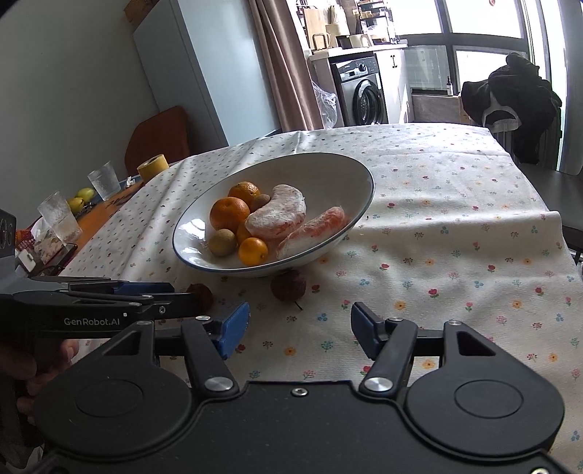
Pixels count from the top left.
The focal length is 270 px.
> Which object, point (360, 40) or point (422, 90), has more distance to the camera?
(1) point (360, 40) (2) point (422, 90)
2
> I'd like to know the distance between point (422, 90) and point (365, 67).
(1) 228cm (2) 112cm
2
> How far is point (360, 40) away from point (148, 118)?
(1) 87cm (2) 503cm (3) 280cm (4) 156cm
4
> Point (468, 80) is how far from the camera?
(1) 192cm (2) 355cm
1
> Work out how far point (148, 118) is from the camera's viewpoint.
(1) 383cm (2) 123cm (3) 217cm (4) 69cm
2
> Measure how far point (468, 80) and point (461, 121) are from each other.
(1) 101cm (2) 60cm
2
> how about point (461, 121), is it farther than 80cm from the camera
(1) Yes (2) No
1
